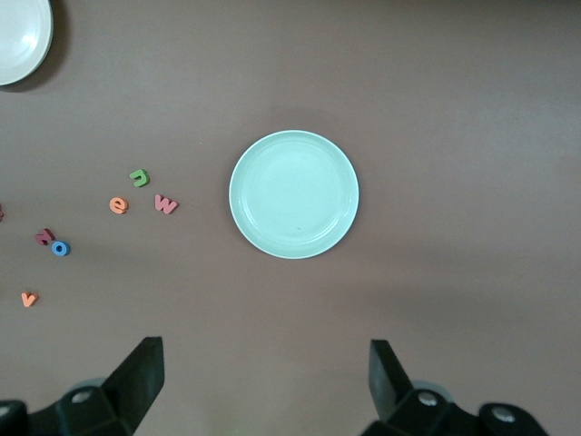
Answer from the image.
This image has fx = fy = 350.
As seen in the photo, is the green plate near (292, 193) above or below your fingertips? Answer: above
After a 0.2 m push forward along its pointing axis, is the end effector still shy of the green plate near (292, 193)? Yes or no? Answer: yes
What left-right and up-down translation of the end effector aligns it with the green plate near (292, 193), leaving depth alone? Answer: 0.015 m right, then 0.055 m up
